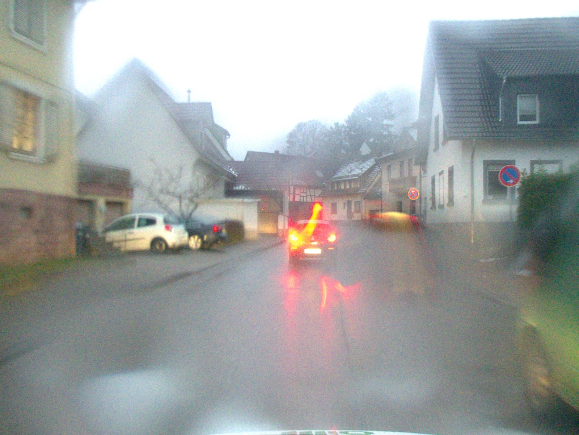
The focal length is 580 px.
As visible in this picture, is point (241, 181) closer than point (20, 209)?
No

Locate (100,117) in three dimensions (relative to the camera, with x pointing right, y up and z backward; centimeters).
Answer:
(-1101, 553, -3409)

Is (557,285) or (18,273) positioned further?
(18,273)

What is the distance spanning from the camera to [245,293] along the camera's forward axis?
1167 cm

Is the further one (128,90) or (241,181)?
(241,181)

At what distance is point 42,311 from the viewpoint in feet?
29.3

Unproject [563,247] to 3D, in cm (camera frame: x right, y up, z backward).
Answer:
(210, -22, -445)

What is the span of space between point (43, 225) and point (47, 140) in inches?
83.9

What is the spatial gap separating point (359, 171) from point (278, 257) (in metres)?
55.5

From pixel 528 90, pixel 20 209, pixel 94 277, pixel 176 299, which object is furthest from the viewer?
pixel 528 90

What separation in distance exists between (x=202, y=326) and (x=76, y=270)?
651 cm

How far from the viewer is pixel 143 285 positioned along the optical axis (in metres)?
12.5

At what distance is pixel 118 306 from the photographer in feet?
31.1

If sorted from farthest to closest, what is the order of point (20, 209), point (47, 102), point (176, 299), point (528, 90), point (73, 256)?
point (528, 90) > point (73, 256) > point (47, 102) > point (20, 209) > point (176, 299)

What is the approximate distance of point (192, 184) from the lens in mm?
33848

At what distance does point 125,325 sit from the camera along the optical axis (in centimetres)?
837

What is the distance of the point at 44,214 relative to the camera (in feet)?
50.1

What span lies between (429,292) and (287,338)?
5862 mm

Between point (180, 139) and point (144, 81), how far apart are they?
3.84 m

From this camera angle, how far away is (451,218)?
2608 centimetres

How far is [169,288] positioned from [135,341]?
15.9 ft

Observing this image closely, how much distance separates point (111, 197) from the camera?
24.4 m

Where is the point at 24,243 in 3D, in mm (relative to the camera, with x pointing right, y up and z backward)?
(-6508, -611, -14428)
